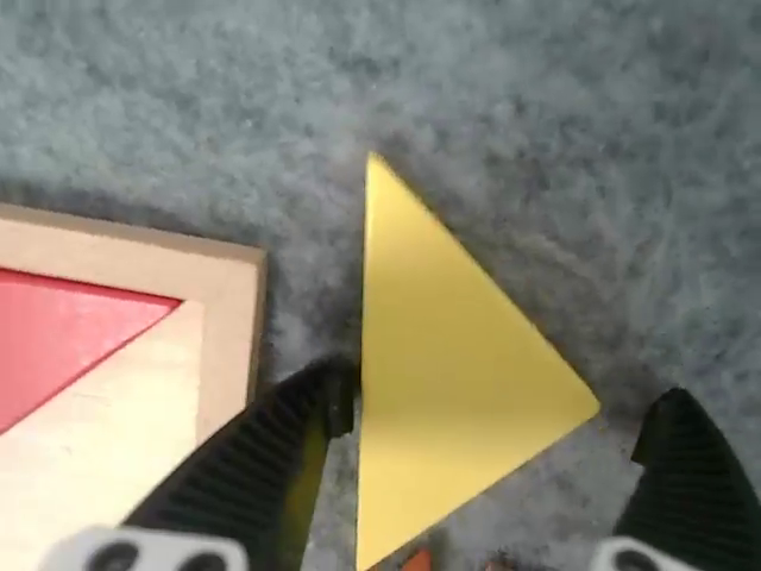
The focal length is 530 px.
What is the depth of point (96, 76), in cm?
9.6
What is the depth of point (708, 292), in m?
0.106
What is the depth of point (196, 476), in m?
0.084
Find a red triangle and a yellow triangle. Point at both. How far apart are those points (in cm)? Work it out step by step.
Red triangle: at (62, 326), depth ≈ 10.1 cm
Yellow triangle: at (469, 393), depth ≈ 10.8 cm
Offset across the image ≈ 7.8 cm
Depth offset = 10.8 − 10.1 = 0.7 cm
Straight-line distance = √(offset across the image² + depth offset²) = √(7.8² + 0.7²) = 7.8 cm
